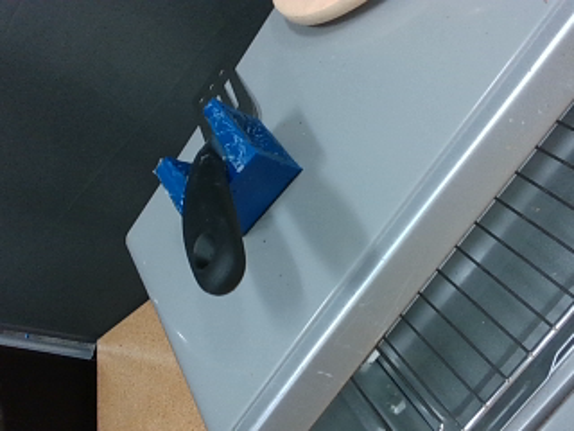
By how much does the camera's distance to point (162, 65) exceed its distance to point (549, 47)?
~29.7 cm.
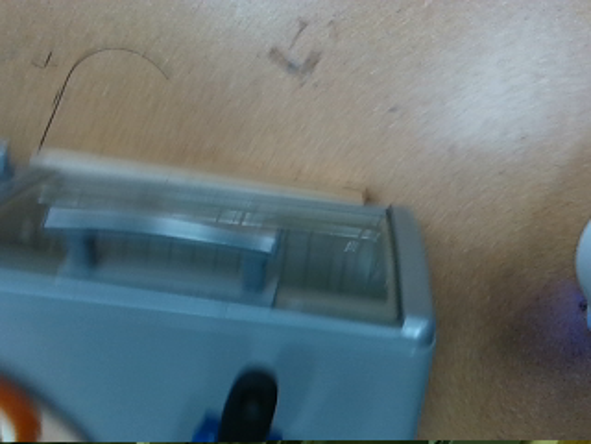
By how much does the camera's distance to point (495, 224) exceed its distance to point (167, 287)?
~22.0 cm.
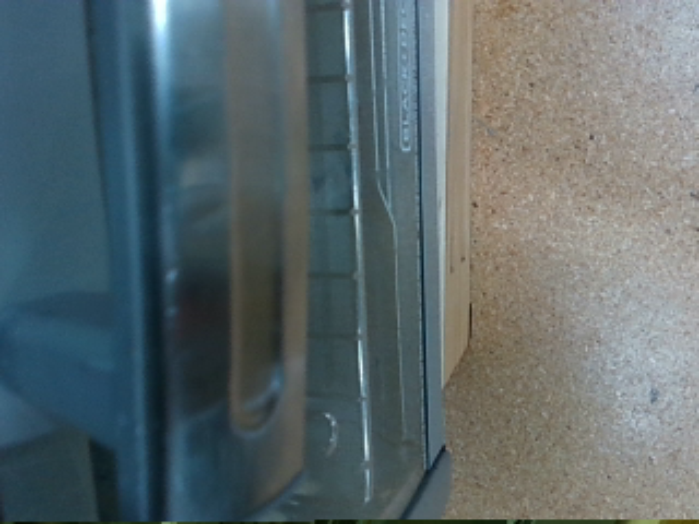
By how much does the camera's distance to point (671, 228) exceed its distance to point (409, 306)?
~4.9 cm.
